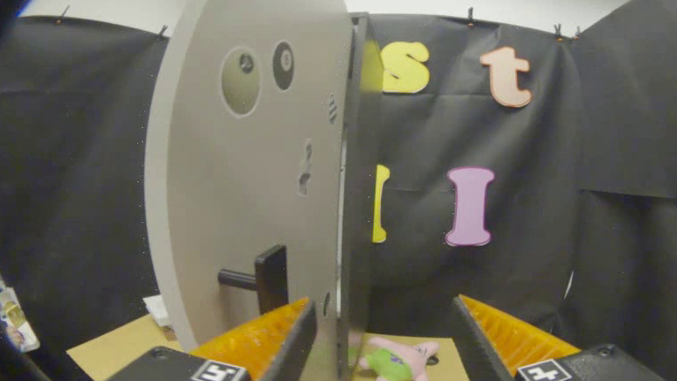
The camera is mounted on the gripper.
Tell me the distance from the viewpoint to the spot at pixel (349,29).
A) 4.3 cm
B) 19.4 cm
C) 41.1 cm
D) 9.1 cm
C)
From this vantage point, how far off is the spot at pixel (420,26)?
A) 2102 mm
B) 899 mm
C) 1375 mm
B)
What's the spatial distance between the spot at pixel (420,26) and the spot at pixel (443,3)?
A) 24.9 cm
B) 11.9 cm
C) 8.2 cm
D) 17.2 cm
A)
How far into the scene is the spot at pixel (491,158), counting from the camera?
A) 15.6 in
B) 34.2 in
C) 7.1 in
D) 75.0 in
B)
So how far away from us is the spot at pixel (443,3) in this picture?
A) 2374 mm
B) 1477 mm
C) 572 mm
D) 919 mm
D)
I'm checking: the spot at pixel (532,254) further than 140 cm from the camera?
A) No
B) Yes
A)
